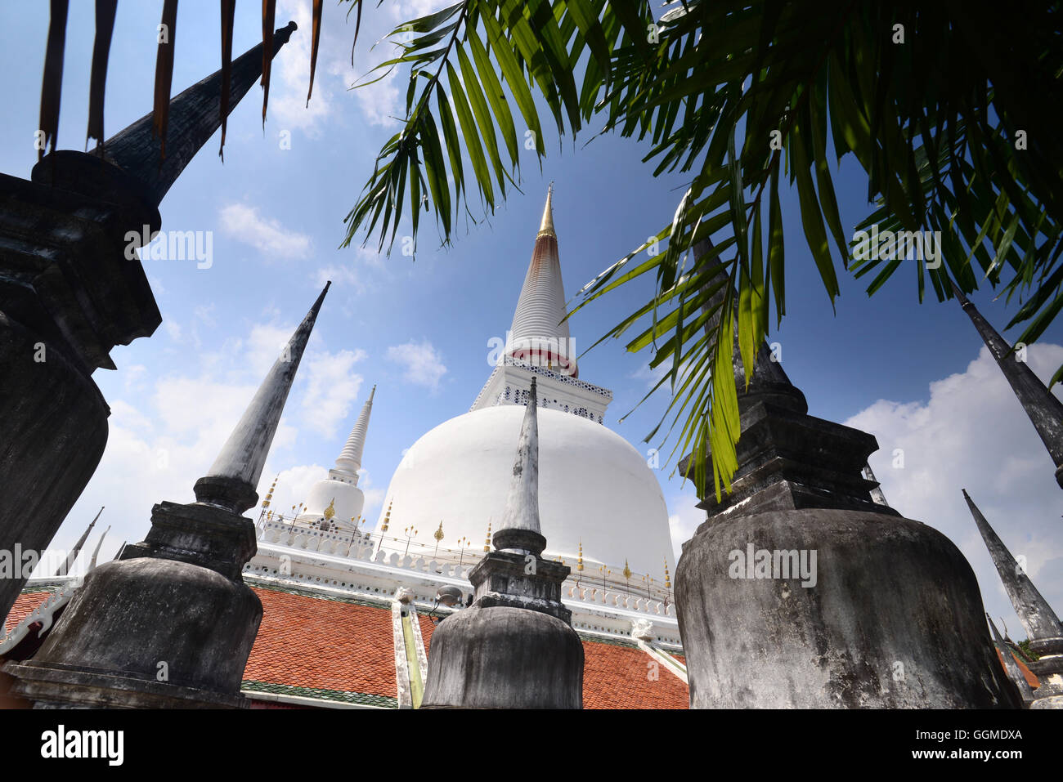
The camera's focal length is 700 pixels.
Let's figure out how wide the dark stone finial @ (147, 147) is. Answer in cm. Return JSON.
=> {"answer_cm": 43.5}
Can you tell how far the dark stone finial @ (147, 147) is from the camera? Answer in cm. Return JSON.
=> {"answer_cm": 439.6}
